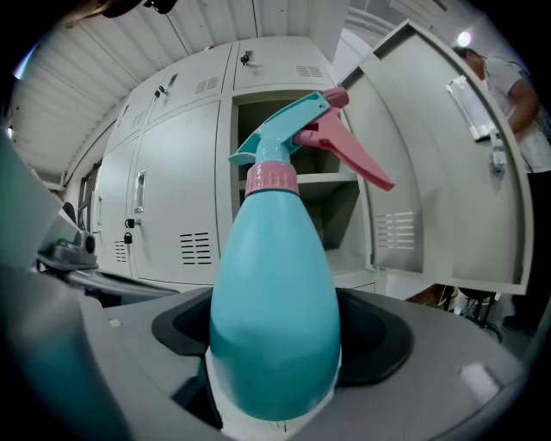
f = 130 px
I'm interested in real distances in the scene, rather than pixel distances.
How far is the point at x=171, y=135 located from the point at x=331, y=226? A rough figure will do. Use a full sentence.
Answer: In the real scene, the point at x=171, y=135 and the point at x=331, y=226 are separated by 60 cm, point to point.
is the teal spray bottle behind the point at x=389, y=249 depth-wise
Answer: No
